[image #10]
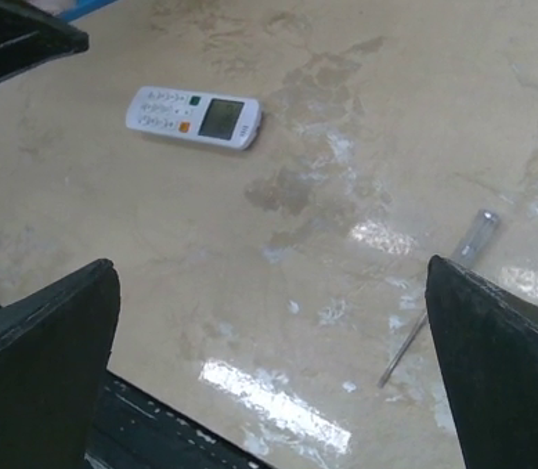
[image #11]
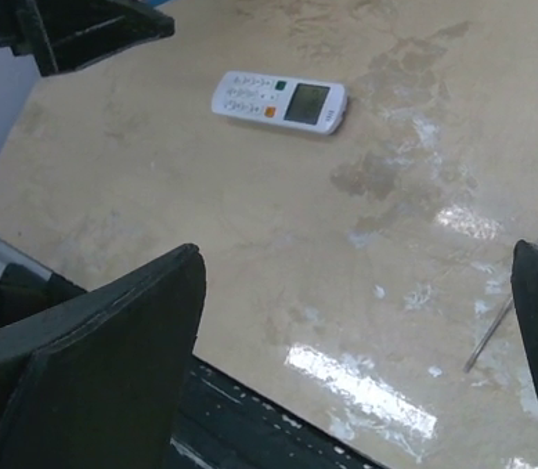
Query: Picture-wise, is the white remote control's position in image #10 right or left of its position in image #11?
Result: left
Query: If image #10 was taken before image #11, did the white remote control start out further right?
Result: no
